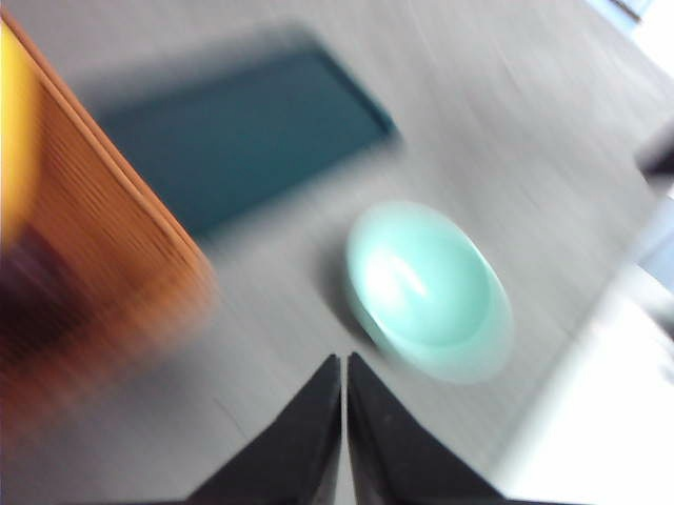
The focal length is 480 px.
The camera's distance to the spot at column 341, row 207 comes out to 45.2cm.
The camera's distance to the spot at column 264, row 481 comes out to 7.1cm.
The camera's distance to the spot at column 160, row 222 comes out to 31.3cm.
The camera's distance to the spot at column 205, row 94 comes out to 46.8cm.
